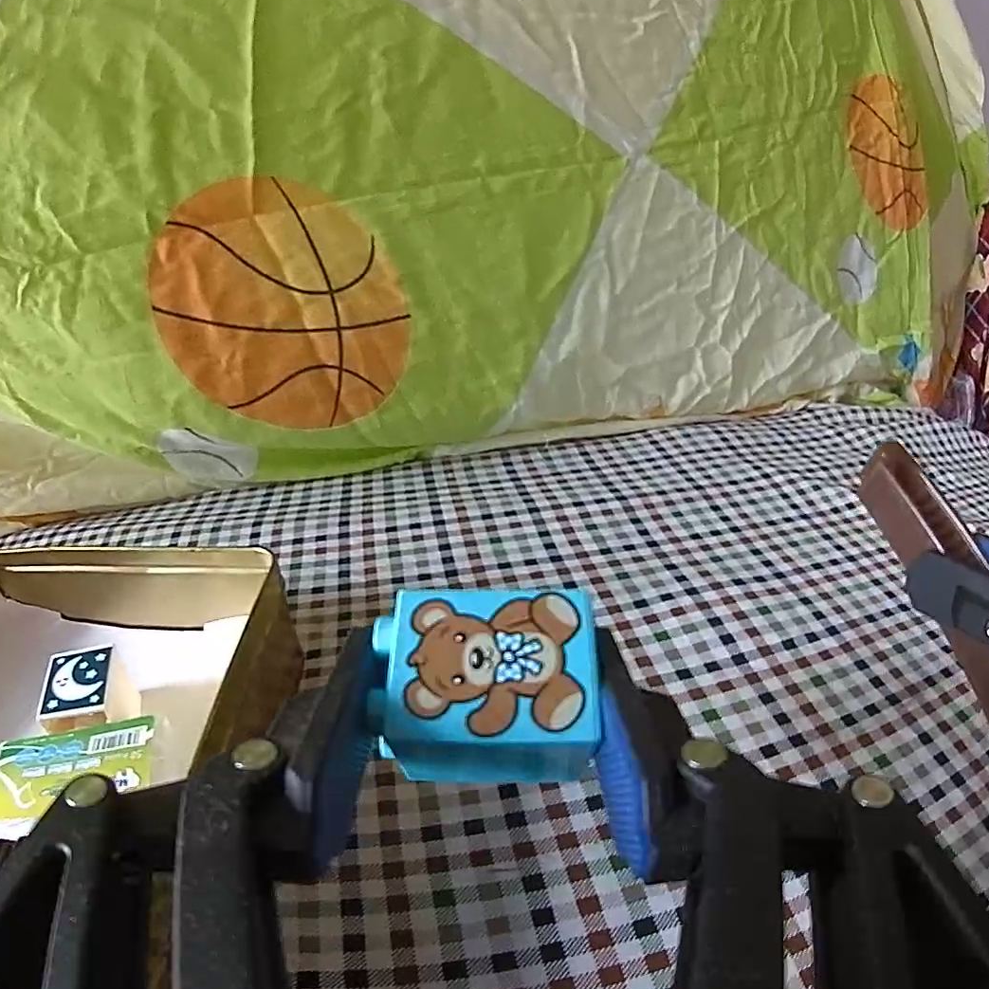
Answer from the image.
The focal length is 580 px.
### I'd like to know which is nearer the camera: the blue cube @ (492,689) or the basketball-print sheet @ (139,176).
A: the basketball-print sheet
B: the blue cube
B: the blue cube

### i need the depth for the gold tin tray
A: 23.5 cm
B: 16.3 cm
A: 23.5 cm

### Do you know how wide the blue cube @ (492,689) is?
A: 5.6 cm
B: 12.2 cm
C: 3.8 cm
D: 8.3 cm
C: 3.8 cm

